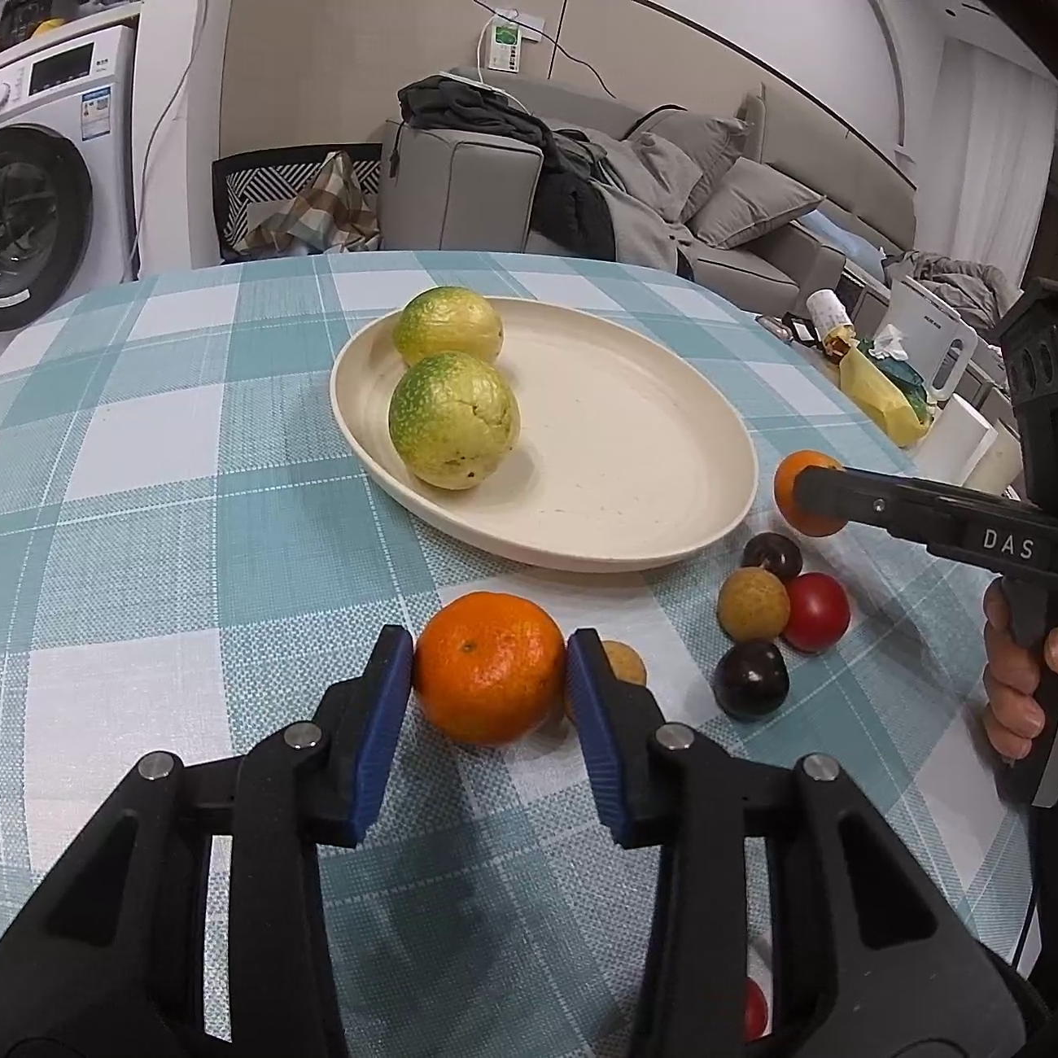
(1) After a 90-degree counterclockwise rotation of the image, is the red tomato at pixel [820, 608] positioned below or above the big green-yellow fruit at pixel [454, 413]?
Solution: Above.
(2) To switch this shot from landscape to portrait, suppose you rotate it a quarter turn to the left, counterclockwise. Would the red tomato at pixel [820, 608] then sit above or below the big green-yellow fruit at pixel [454, 413]?
Solution: Above.
